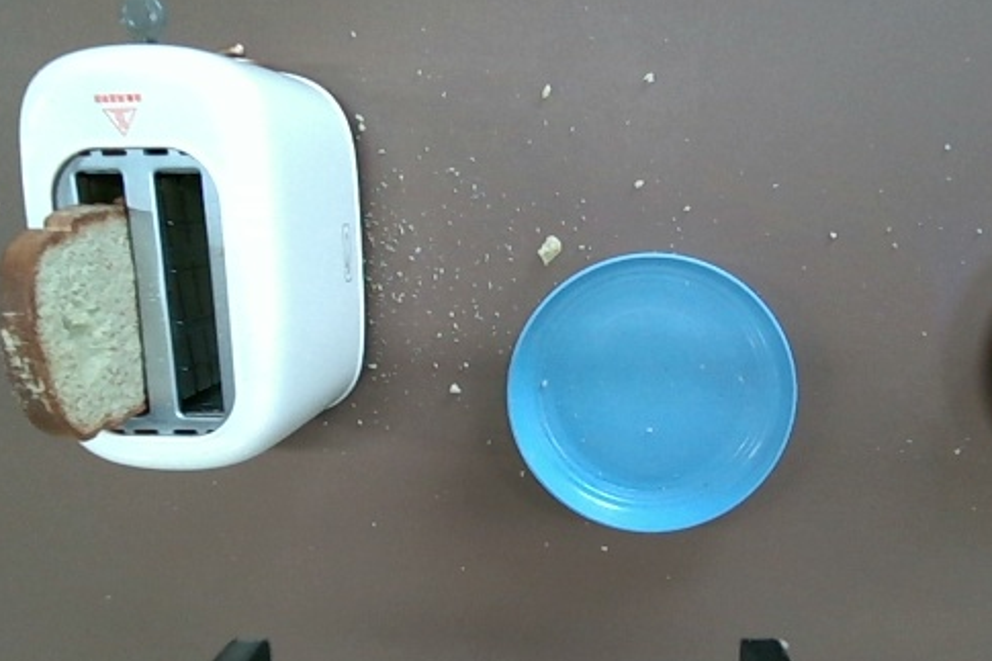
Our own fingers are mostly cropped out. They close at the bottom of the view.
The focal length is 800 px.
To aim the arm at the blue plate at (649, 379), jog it 0.073 meters right and 0.011 meters up.
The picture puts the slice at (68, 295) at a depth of 0.360 meters.
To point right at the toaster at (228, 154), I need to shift 0.154 meters left and 0.142 meters up.
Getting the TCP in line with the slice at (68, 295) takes 0.215 meters left and 0.073 meters up.
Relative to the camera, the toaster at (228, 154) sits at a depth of 0.391 meters.
